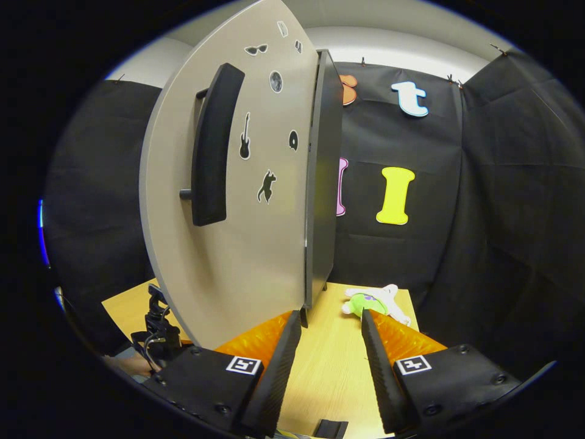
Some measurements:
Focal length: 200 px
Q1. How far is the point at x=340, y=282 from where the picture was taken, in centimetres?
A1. I'd say 100.1 centimeters.

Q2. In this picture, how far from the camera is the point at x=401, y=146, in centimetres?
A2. Its depth is about 77.4 centimeters.

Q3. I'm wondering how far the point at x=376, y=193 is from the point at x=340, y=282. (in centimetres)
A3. Just about 57.6 centimeters.

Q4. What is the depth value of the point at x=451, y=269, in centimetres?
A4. That's 70.5 centimeters.

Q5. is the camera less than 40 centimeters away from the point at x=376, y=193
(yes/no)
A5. No.

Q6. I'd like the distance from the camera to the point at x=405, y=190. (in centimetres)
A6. Close to 81.4 centimeters.

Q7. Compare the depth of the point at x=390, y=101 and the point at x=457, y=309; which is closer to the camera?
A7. The point at x=457, y=309.

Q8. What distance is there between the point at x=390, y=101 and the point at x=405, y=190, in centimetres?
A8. roughly 54.9 centimeters

